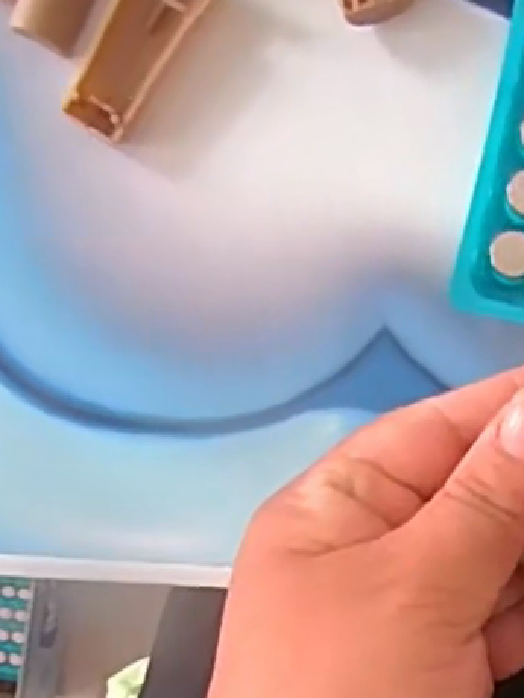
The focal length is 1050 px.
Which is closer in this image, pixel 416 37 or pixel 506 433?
pixel 506 433

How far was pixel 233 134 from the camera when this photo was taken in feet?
0.916

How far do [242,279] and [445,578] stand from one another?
10.4 centimetres

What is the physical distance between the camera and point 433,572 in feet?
0.659

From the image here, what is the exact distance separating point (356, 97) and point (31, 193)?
8.6cm

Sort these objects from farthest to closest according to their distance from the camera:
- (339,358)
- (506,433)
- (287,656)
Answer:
(339,358) → (506,433) → (287,656)

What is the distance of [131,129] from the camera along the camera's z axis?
274 mm

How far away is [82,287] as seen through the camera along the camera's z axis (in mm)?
276

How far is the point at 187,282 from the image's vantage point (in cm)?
27.4

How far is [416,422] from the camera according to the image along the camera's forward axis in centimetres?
23.3

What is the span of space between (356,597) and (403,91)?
0.138 m

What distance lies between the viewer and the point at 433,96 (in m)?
0.276

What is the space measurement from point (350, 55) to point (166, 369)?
0.306 feet

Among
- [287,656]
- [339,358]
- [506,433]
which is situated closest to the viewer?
[287,656]

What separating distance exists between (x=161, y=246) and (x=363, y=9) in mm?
76

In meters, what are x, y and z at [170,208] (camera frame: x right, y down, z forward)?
(-0.022, -0.035, 0.276)

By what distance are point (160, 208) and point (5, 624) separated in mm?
546

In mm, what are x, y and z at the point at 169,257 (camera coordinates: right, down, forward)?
(-23, -22, 275)

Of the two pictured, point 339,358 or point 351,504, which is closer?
point 351,504

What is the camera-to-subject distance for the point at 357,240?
0.273 meters

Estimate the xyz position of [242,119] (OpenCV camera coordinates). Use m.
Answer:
(-0.004, -0.058, 0.280)

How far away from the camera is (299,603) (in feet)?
0.670
